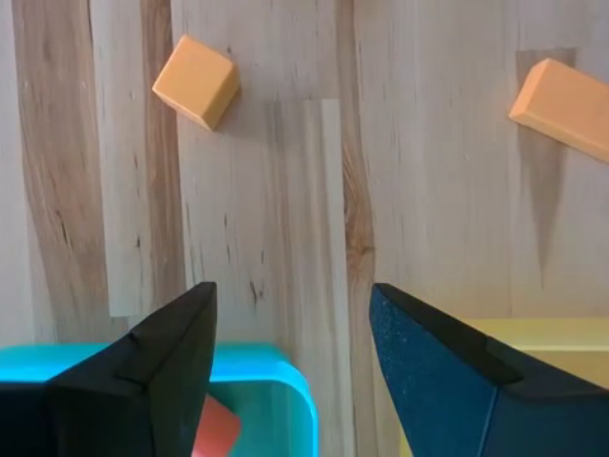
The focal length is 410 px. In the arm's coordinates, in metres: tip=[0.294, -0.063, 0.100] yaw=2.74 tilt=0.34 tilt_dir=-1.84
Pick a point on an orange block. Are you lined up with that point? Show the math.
Orange block: pixel (571, 107)
Spot straight below the gripper: (292, 265)
Gap right in the image ≈ 0.140 m
Gap up in the image ≈ 0.080 m
Image right, in the arm's axes = (cos(yaw), sin(yaw)) = (cos(2.74), sin(2.74)) = (-0.920, 0.391)
Image up, in the arm's axes = (-sin(yaw), cos(yaw)) = (-0.391, -0.920)
Move = gap right × image right + gap up × image up = 0.140 × (-0.920, 0.391) + 0.080 × (-0.391, -0.920) = (-0.160, -0.019) m
New position = tip + move = (0.294, -0.063) + (-0.160, -0.019) = (0.134, -0.082) m
Distance to move = √((-0.160)² + (-0.019)²) = 0.161 m
Lined up (within 0.02 m)? 0.161 ≥ 0.02, so no
